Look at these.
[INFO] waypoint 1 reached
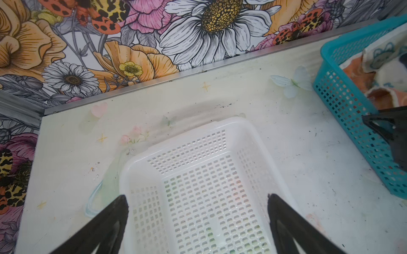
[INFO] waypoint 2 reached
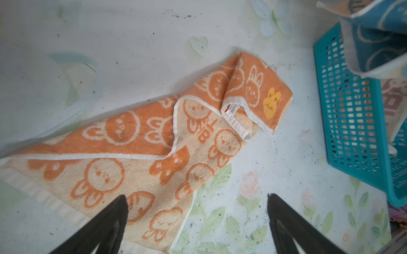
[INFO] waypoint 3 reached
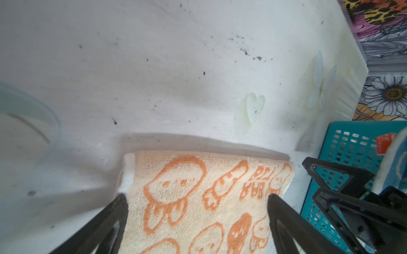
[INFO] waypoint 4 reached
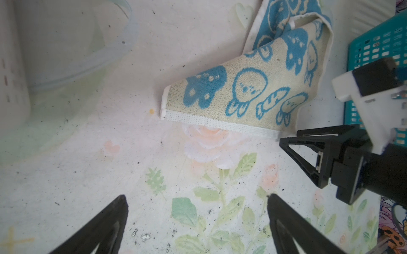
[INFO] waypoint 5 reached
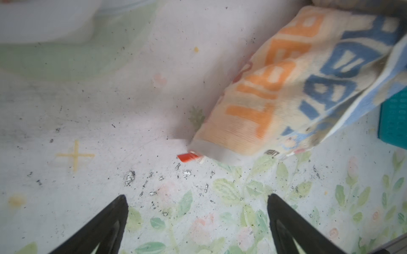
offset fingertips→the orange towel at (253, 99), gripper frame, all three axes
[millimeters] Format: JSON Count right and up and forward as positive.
{"right_mm": 56, "up_mm": 43, "forward_mm": 75}
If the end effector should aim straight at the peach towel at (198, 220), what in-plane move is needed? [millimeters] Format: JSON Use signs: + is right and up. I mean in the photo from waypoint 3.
{"right_mm": 1, "up_mm": -54}
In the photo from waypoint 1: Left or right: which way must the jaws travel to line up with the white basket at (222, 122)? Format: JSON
{"value": "right"}
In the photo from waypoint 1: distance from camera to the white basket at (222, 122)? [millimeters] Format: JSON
{"value_mm": 278}
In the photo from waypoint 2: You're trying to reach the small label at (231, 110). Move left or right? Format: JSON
{"value": "right"}
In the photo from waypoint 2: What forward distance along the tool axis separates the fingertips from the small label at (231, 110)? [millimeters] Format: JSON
{"value_mm": 170}
